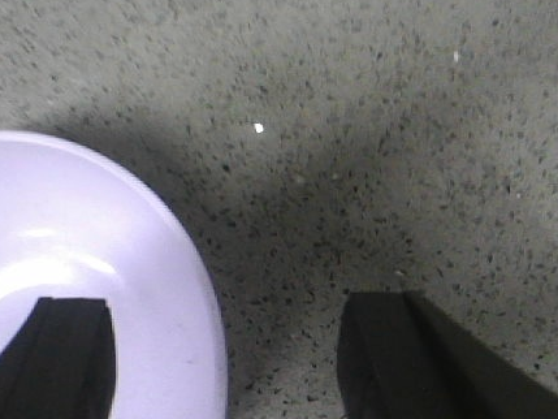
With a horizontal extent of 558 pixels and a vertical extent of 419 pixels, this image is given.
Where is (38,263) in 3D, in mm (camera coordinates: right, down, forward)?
(-80, 18, 211)

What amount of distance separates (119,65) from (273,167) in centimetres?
7.2

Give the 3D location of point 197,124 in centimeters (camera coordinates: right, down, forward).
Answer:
(-3.0, -3.2, 23.5)

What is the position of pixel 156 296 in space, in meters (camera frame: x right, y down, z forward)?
(-0.039, 0.027, 0.204)

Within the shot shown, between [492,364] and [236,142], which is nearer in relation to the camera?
[492,364]

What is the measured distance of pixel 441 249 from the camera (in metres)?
0.228

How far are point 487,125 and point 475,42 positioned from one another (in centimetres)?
3.2

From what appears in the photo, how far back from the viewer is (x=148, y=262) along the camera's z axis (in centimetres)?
20.0

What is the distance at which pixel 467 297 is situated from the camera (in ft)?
0.738

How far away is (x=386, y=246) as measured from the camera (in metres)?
0.228

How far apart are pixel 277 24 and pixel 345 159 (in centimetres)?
5.9

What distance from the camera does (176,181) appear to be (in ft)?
0.760

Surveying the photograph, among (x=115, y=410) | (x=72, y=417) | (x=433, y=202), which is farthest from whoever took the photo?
(x=433, y=202)

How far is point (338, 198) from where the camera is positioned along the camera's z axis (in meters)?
0.231

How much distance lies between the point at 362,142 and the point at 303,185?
2.6 centimetres

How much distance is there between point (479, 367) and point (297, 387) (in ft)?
0.446

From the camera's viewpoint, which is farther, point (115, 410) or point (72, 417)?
point (115, 410)

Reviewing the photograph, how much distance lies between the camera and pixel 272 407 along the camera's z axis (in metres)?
0.218

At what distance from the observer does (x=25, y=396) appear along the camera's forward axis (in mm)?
83

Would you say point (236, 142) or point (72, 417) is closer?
point (72, 417)

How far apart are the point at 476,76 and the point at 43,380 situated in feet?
0.648

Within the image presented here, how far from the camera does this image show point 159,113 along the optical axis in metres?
0.236

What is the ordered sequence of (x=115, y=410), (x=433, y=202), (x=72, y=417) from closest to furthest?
(x=72, y=417) → (x=115, y=410) → (x=433, y=202)
